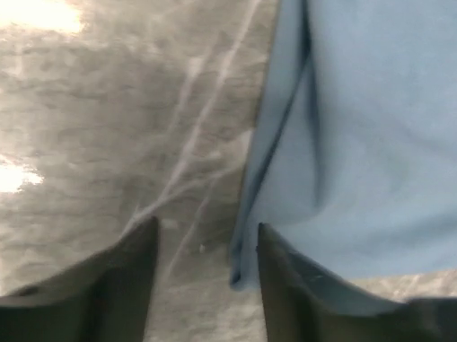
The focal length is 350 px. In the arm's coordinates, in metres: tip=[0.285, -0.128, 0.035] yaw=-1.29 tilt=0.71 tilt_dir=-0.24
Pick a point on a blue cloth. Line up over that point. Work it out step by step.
Blue cloth: pixel (379, 162)
Where the gripper would land: (188, 209)
Error right in the image ≈ 0.113 m
Error up in the image ≈ 0.016 m
Image right, in the arm's axes = (cos(yaw), sin(yaw)) = (cos(-1.29), sin(-1.29)) = (0.277, -0.961)
Image up, in the arm's axes = (-sin(yaw), cos(yaw)) = (0.961, 0.277)
Move = error right × image right + error up × image up = 0.113 × (0.277, -0.961) + 0.016 × (0.961, 0.277) = (0.047, -0.104) m
New position = tip + move = (0.285, -0.128) + (0.047, -0.104) = (0.332, -0.232) m
Length of the move = √(0.047² + (-0.104)²) = 0.114 m
Lined up before moving (within 0.02 m)? 0.114 ≥ 0.02, so no
